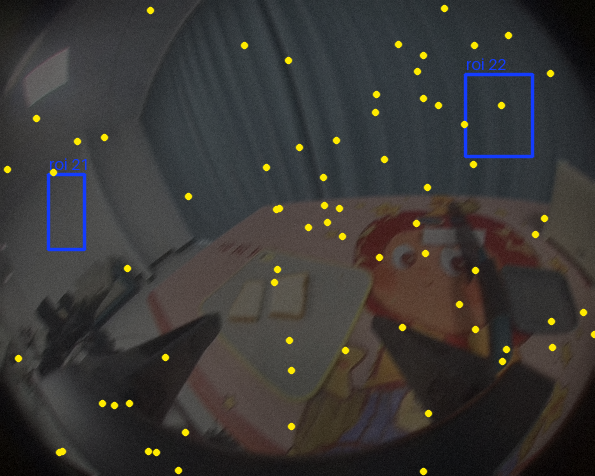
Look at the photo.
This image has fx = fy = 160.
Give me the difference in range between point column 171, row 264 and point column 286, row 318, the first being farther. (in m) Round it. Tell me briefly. 2.31 m.
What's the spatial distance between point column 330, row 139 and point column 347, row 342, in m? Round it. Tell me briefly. Looks like 1.01 m.
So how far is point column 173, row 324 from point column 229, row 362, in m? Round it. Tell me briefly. Somewhere around 0.17 m.
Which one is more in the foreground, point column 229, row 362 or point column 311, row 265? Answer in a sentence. That's point column 229, row 362.
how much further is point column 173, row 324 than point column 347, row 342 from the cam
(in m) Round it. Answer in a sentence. I'd say 0.08 m.
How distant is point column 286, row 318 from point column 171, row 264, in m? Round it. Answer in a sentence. They're about 3.31 m apart.
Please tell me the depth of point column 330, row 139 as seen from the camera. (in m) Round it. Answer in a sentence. It's about 0.87 m away.
